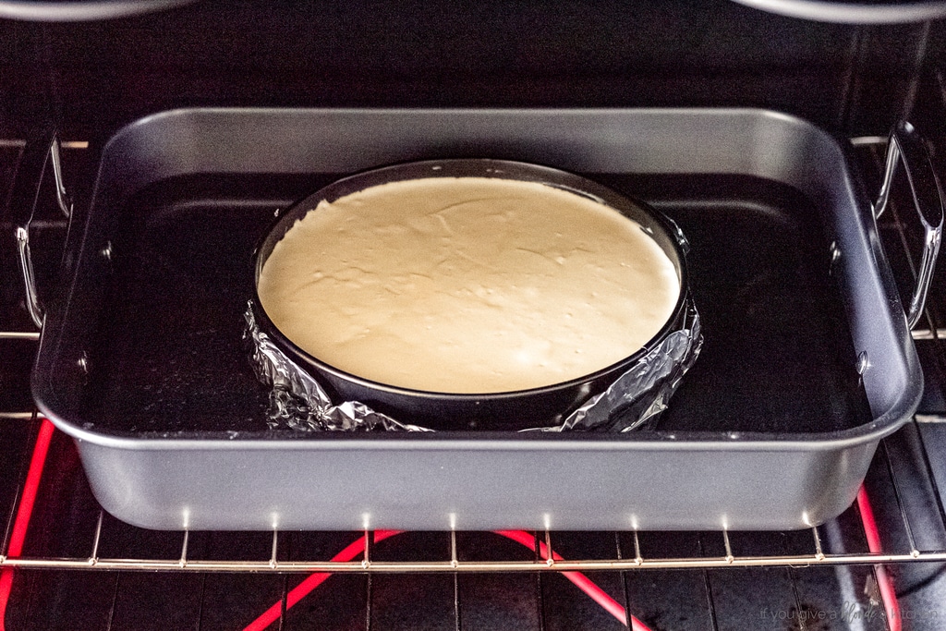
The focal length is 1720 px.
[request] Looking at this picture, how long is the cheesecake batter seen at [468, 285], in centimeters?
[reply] 23.5cm.
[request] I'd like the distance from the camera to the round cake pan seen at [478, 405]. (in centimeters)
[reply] 84.3cm.
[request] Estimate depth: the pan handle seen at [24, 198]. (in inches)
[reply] 35.3in.
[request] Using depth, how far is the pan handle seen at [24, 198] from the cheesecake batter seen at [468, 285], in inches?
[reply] 9.6in.
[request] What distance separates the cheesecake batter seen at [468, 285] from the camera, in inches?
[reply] 38.0in.
